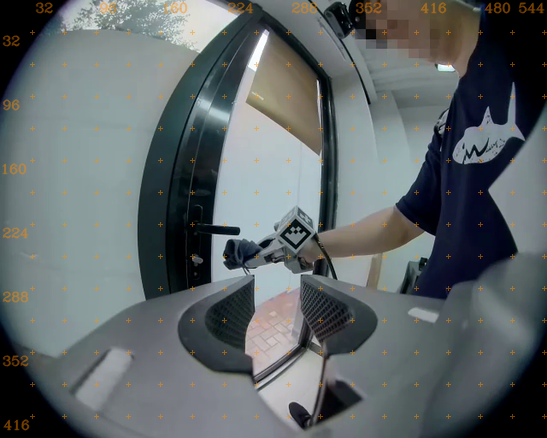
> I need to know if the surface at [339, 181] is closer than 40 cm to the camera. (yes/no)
no
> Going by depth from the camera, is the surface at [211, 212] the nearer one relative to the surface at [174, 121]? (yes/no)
no
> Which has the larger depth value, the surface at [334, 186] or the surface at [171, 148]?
The surface at [334, 186] lies farther out.
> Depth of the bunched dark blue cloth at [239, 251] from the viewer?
Roughly 31.0 cm.
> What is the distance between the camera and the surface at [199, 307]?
Around 5.7 cm.
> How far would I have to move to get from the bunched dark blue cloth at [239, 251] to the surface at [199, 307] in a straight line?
Close to 26.0 cm.
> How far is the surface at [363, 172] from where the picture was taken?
I'd say 75.7 cm.
